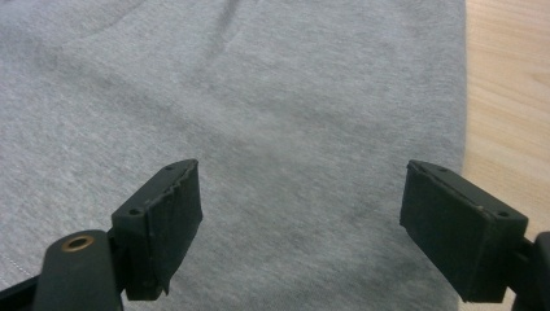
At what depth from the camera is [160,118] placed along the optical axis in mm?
152

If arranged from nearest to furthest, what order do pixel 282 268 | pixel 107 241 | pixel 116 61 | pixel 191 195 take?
pixel 107 241
pixel 191 195
pixel 282 268
pixel 116 61

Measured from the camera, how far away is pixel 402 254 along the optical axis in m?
0.090

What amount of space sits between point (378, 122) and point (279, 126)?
1.97 inches

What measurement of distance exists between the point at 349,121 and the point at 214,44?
3.81 inches

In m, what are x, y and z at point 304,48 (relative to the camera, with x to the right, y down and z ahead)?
(0.018, -0.065, 0.171)

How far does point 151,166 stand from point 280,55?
97mm

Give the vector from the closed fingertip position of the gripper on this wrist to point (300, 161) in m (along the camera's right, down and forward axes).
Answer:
(0.003, -0.004, 0.022)

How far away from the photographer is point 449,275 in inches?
2.90

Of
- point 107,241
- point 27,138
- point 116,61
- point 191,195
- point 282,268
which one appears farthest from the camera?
point 116,61

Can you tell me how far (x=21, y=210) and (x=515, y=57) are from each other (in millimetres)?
267

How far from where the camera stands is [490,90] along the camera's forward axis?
14.9 centimetres

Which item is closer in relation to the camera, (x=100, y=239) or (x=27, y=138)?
(x=100, y=239)

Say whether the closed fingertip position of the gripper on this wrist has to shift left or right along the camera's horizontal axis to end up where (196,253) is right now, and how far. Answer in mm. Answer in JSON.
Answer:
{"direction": "left", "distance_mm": 40}

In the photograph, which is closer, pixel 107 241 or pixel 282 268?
pixel 107 241

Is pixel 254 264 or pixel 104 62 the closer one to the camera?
pixel 254 264

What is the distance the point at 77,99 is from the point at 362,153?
0.531 feet

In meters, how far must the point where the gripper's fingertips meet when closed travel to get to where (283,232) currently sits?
0.027

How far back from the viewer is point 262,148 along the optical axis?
14.0cm

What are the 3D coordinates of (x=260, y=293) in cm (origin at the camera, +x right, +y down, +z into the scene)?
(-0.5, 5.2, 10.7)

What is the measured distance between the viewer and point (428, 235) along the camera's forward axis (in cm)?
8.1

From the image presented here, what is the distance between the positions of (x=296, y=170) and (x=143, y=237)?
3.20 inches

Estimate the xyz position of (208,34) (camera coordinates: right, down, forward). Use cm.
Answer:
(-4.3, -7.8, 18.0)

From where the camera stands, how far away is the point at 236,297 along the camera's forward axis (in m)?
0.106

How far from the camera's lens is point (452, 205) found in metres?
0.072

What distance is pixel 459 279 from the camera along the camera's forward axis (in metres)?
0.070

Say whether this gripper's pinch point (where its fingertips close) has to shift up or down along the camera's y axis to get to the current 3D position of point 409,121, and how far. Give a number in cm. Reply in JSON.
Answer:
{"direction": "up", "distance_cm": 2.4}
